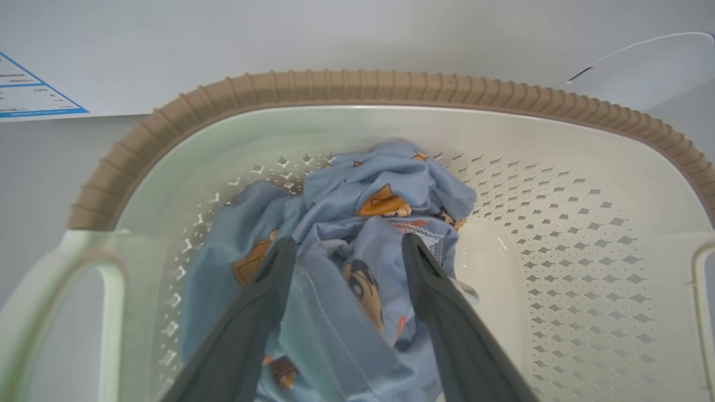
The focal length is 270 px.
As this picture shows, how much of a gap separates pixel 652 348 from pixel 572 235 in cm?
7.9

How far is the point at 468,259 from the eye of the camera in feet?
0.791

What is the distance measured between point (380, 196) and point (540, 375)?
0.725 feet

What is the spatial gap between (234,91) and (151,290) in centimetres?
8.8

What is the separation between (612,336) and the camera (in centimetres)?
17.4

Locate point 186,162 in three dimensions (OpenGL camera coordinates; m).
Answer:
(-0.065, 0.012, -0.103)

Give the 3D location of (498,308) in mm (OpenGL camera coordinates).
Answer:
(123, -100, -236)

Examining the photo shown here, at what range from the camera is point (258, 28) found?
13.6 cm

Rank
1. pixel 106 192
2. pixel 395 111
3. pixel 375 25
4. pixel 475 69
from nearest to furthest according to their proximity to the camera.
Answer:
pixel 106 192 < pixel 395 111 < pixel 375 25 < pixel 475 69

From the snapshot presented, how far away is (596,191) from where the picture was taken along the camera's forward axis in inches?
6.70

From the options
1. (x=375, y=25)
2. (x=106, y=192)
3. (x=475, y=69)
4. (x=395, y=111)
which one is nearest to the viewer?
(x=106, y=192)

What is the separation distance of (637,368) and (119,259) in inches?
10.93

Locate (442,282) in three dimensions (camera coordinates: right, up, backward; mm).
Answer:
(24, -25, -78)

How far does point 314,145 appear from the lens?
128mm

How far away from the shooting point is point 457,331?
0.064 m

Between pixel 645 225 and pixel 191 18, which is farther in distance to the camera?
pixel 645 225

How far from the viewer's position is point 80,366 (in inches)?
7.22

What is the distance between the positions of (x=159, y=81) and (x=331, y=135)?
0.125 m

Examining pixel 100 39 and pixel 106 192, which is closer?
pixel 106 192

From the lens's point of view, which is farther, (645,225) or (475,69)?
(475,69)

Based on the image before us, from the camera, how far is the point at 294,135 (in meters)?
0.119

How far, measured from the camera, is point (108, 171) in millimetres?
84

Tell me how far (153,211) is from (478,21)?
0.610ft
